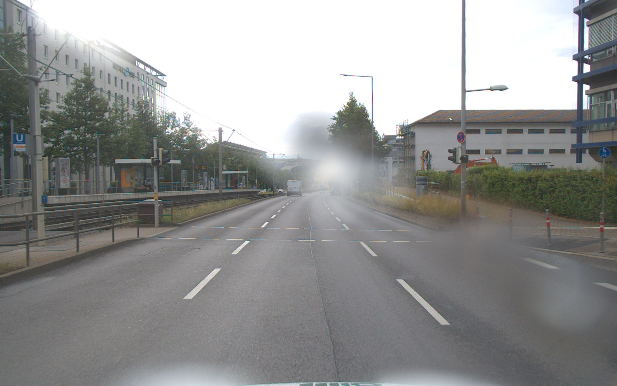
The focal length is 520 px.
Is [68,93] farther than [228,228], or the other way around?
[68,93]

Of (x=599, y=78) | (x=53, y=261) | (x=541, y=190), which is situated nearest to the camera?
(x=53, y=261)

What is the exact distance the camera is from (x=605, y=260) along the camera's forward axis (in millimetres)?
11245

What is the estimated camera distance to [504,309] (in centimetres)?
670

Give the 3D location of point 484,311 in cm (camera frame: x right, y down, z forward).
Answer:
(218, 148, 662)

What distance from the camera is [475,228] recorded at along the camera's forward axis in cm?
1876

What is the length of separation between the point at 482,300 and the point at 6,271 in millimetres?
7295

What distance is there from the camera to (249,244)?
1367 cm

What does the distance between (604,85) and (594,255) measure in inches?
825

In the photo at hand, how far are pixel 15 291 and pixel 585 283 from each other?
8950 mm

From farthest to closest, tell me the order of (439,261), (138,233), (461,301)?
(138,233)
(439,261)
(461,301)

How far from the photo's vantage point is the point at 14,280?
8.12 meters

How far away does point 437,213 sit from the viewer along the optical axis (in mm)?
21517

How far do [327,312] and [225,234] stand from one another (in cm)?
1075

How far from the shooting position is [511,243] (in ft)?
47.2

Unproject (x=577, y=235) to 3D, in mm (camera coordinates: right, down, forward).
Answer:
(7489, 1233, 14694)

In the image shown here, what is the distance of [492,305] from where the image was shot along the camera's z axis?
274 inches

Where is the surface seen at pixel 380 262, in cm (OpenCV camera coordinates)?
(138, 142, 1060)

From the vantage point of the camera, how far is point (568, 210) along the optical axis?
23490 mm

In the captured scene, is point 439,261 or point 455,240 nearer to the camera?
point 439,261

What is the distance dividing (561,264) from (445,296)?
14.9ft

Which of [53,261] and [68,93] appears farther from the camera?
[68,93]

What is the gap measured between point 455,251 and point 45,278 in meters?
8.94
